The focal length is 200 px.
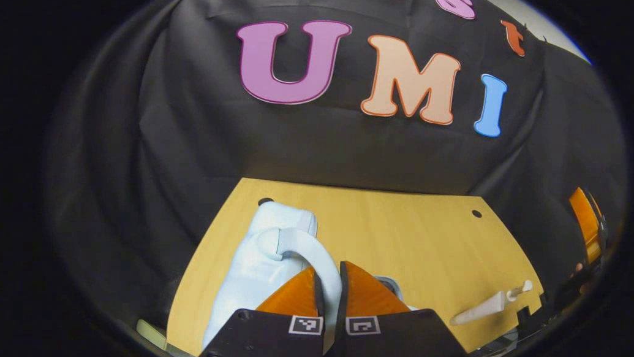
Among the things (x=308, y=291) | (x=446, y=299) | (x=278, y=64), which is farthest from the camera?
(x=278, y=64)

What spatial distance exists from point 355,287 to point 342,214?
0.511m

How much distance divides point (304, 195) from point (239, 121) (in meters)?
0.356

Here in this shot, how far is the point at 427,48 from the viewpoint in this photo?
396mm

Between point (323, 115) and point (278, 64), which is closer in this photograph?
point (278, 64)

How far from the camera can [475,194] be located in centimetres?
73.1

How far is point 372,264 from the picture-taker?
44.1cm

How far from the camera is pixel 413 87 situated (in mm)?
479

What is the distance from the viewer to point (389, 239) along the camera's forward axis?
516 millimetres

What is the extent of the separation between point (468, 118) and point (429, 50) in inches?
12.35

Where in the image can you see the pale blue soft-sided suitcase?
(250, 270)

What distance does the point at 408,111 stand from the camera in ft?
1.730

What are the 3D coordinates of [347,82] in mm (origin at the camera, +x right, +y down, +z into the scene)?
(80, -307, 485)

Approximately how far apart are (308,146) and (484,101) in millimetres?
692

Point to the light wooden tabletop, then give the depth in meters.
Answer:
(403,233), 0.535 meters

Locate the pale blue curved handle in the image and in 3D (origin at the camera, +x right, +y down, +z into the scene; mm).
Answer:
[305,245], at (-9, 55, 134)

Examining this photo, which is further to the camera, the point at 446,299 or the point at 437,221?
the point at 437,221

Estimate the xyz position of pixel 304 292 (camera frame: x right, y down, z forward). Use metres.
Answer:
(-0.009, 0.073, 0.094)

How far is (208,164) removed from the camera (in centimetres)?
66.8

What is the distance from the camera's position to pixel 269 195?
659 mm

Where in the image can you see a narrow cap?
[526,287]
